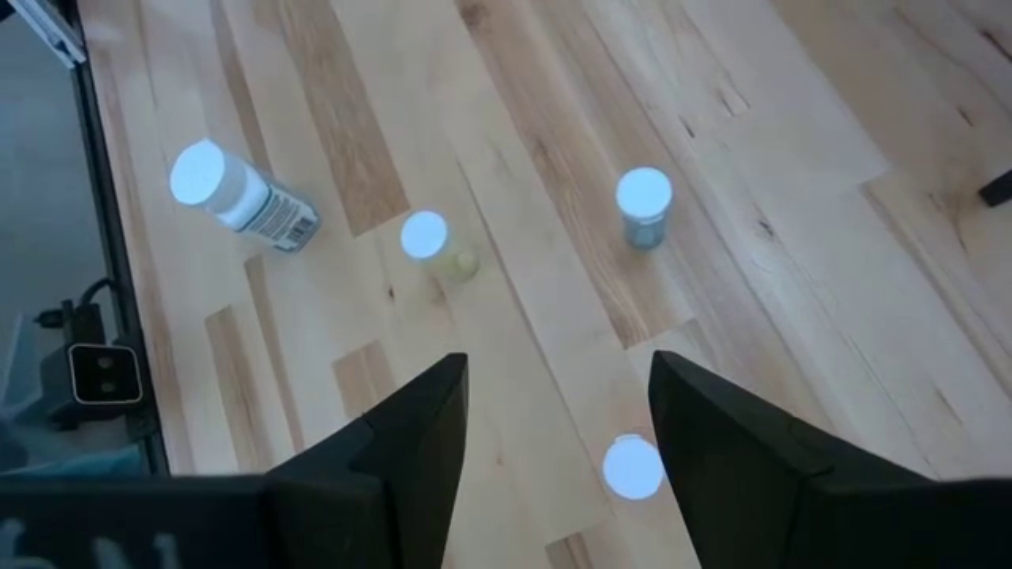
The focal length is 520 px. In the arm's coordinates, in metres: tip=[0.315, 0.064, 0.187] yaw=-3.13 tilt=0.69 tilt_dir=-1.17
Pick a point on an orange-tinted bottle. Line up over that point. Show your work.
Orange-tinted bottle: at (634, 468)
Going straight down, the gripper lands at: (636, 409)
Offset right in the image ≈ 0.002 m
Offset up in the image ≈ -0.028 m
Image right, in the arm's axes = (cos(yaw), sin(yaw)) = (cos(-3.13), sin(-3.13)) = (-1.000, -0.012)
Image up, in the arm's axes = (-sin(yaw), cos(yaw)) = (0.012, -1.000)
Move = offset right × image right + offset up × image up = 0.002 × (-1.000, -0.012) + (-0.028) × (0.012, -1.000) = (-0.002, 0.028) m
Goal = tip + move = (0.315, 0.064) + (-0.002, 0.028) = (0.313, 0.092) m
Distance to move = √((-0.002)² + 0.028²) = 0.028 m
Already lined up (within 0.02 m)? 0.028 ≥ 0.02, so no
